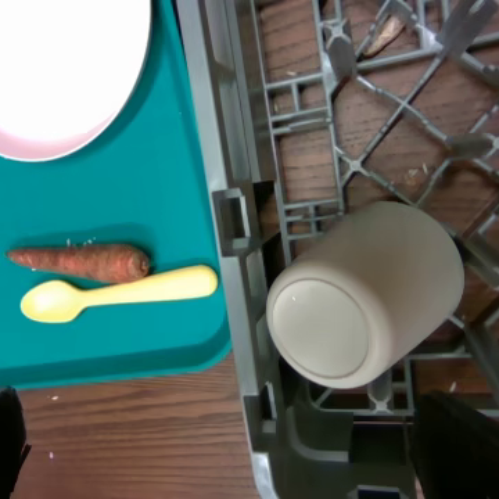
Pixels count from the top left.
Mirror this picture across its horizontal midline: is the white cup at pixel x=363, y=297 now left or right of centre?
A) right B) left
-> A) right
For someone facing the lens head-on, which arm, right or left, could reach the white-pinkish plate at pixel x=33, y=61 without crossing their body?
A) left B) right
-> B) right
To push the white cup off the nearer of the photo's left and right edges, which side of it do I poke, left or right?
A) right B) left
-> B) left
